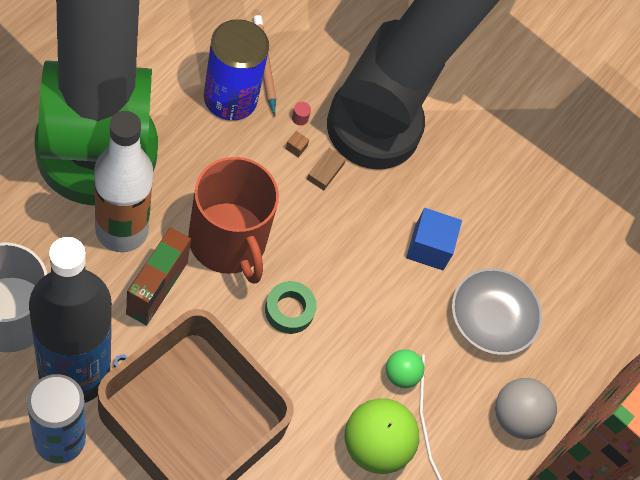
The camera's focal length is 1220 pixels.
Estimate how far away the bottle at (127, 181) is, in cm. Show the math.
Actual size ≈ 5.7 cm
Opposite edges: (95, 181), (151, 181)
Size in pixels = 151 - 95 = 56 px
Distance from the camera = focal length * actual size / size in pixels = 1220 * 5.7 / 56 = 124.2 cm
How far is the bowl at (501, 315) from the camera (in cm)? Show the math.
Actual size ≈ 10.4 cm
Opposite edges: (464, 278), (529, 343)
Size in pixels = sqrt((529 - 464)^2 + (343 - 278)^2) = 92 px
Distance from the camera = focal length * actual size / size in pixels = 1220 * 10.4 / 92 = 137.9 cm
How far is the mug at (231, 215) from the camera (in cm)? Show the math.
Actual size ≈ 13.5 cm
Opposite edges: (219, 272), (244, 158)
Size in pixels = sqrt((244 - 219)^2 + (272 - 158)^2) = 117 px
Distance from the camera = focal length * actual size / size in pixels = 1220 * 13.5 / 117 = 140.8 cm
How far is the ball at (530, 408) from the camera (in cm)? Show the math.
Actual size ≈ 6.5 cm
Opposite edges: (495, 408), (556, 408)
Size in pixels = 556 - 495 = 61 px
Distance from the camera = focal length * actual size / size in pixels = 1220 * 6.5 / 61 = 130.0 cm
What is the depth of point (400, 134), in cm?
145.6
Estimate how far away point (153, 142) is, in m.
1.397
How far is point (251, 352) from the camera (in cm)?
134.4
